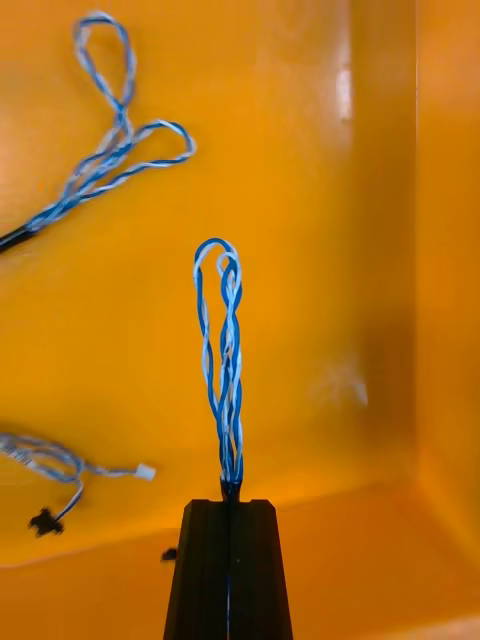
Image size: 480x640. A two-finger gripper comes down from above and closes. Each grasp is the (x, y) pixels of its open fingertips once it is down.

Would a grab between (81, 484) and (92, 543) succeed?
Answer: No

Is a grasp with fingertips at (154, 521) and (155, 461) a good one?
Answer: No

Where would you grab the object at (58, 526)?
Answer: [[43, 477], [55, 538]]

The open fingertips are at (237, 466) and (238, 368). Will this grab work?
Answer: Yes

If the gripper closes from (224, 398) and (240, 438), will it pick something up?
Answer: Yes

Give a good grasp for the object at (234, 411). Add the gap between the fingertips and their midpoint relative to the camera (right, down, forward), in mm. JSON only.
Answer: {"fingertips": [[183, 413], [269, 409]], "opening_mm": 38, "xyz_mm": [-2, 40, 172]}

